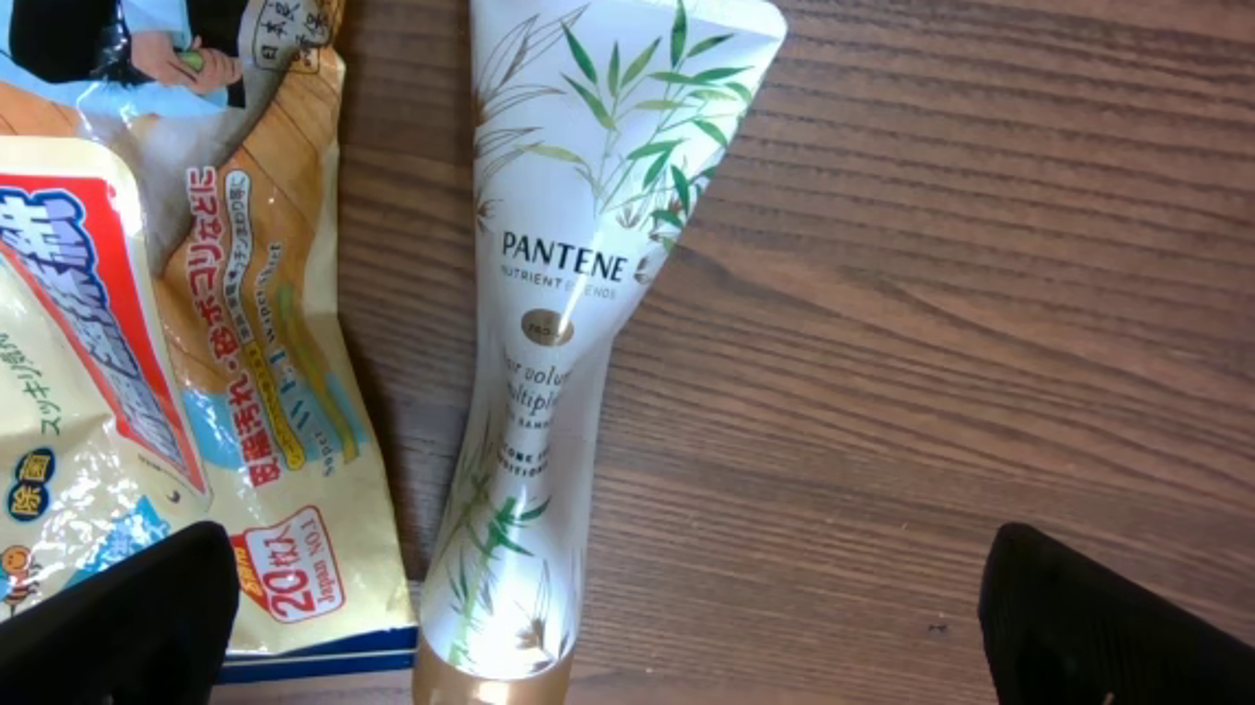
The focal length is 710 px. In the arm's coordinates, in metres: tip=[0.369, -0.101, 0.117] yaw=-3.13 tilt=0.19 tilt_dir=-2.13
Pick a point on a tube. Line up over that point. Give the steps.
Tube: pixel (620, 58)
Where the gripper would land: (559, 366)
Gap right in the picture ≈ 0.016 m
Gap up in the picture ≈ 0.069 m
Picture right, in the arm's axes = (cos(yaw), sin(yaw)) = (cos(-3.13), sin(-3.13)) = (-1.000, -0.012)
Picture up, in the arm's axes = (-sin(yaw), cos(yaw)) = (0.012, -1.000)
Move = gap right × picture right + gap up × picture up = 0.016 × (-1.000, -0.012) + 0.069 × (0.012, -1.000) = (-0.015, -0.069) m
New position = tip + move = (0.369, -0.101) + (-0.015, -0.069) = (0.354, -0.170) m
Distance to move = √((-0.015)² + (-0.069)²) = 0.071 m
Lined up before the move (within 0.02 m)? 0.071 ≥ 0.02, so no
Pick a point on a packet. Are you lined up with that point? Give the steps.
Packet: pixel (119, 71)
Where the gripper would land: (559, 366)
Gap right in the picture ≈ -0.086 m
Gap up in the picture ≈ 0.065 m
Picture right, in the arm's axes = (cos(yaw), sin(yaw)) = (cos(-3.13), sin(-3.13)) = (-1.000, -0.012)
Picture up, in the arm's axes = (-sin(yaw), cos(yaw)) = (0.012, -1.000)
Move = gap right × picture right + gap up × picture up = -0.086 × (-1.000, -0.012) + 0.065 × (0.012, -1.000) = (0.087, -0.064) m
New position = tip + move = (0.369, -0.101) + (0.087, -0.064) = (0.456, -0.165) m
Distance to move = √(0.087² + (-0.064)²) = 0.108 m
Lined up (within 0.02 m)? 0.108 ≥ 0.02, so no
